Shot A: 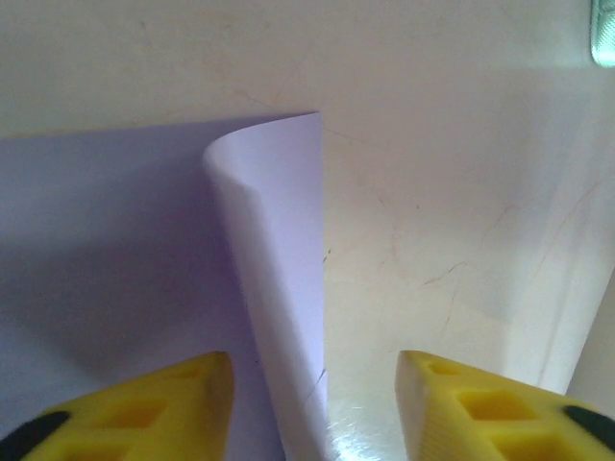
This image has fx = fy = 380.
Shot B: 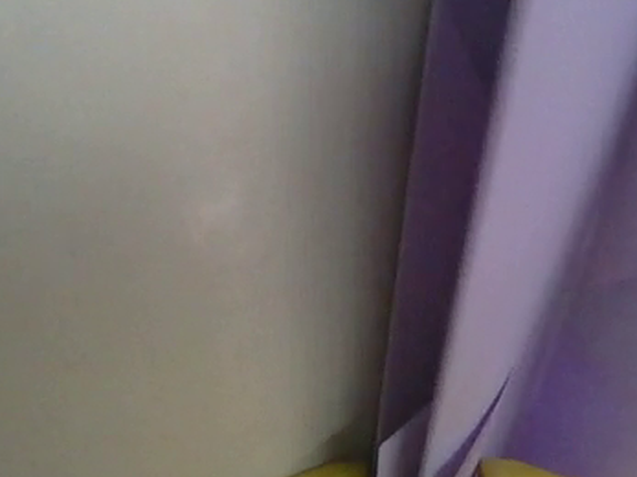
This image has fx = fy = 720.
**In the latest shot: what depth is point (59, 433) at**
67 mm

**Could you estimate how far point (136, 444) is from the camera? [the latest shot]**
72 mm

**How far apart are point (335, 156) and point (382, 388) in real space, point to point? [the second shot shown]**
30 mm

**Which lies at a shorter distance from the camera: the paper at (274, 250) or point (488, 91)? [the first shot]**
The paper at (274, 250)

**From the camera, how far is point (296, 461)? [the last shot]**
86 mm

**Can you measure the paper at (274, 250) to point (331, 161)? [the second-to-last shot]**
35 mm

